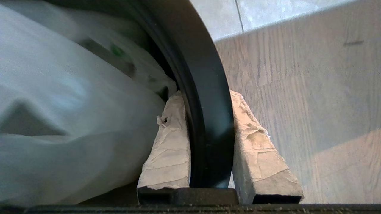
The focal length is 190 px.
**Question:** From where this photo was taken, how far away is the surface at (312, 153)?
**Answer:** In this image, the depth of the surface at (312, 153) is roughly 54.2 cm.

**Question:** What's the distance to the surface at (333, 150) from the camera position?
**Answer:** Measured from the camera, the surface at (333, 150) is 55.8 cm away.

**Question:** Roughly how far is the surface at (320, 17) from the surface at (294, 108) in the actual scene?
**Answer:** The Euclidean distance from the surface at (320, 17) to the surface at (294, 108) measures 24.6 cm.

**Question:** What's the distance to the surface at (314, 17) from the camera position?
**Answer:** As far as I can tell, the surface at (314, 17) is 49.3 cm from the camera.

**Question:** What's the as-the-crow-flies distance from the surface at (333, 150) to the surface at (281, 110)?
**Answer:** The distance from the surface at (333, 150) to the surface at (281, 110) is 22.1 cm.

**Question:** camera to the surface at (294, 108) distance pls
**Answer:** As far as I can tell, the surface at (294, 108) is 51.2 cm from the camera.

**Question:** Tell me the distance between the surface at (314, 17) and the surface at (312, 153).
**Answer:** The direct distance between the surface at (314, 17) and the surface at (312, 153) works out to 36.9 cm.

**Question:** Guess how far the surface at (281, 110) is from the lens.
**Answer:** In this image, the depth of the surface at (281, 110) is roughly 50.3 cm.

